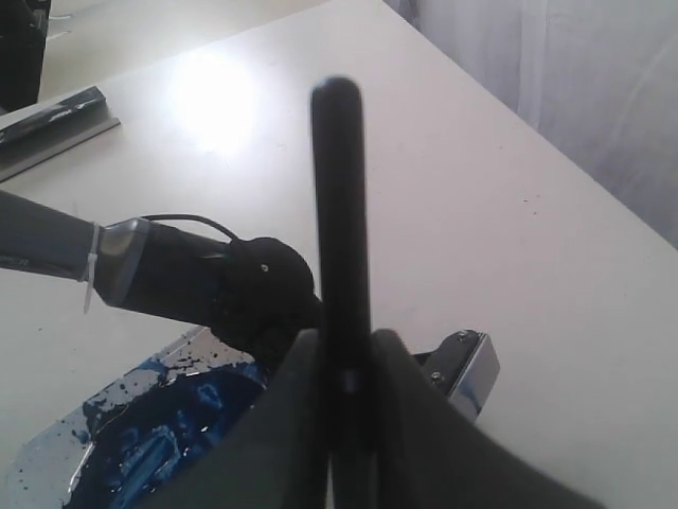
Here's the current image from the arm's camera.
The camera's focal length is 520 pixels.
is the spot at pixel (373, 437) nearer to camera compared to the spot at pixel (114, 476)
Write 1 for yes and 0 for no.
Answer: 1
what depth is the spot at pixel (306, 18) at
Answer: From the lens, the spot at pixel (306, 18) is about 1.032 m away.
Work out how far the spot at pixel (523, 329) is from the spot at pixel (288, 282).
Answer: The 3D distance between the spot at pixel (523, 329) and the spot at pixel (288, 282) comes to 0.238 m.
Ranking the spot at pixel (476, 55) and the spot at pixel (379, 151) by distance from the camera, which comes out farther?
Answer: Between the spot at pixel (476, 55) and the spot at pixel (379, 151), the one lying at greater depth is the spot at pixel (476, 55).
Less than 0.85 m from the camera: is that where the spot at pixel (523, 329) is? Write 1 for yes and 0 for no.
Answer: 1
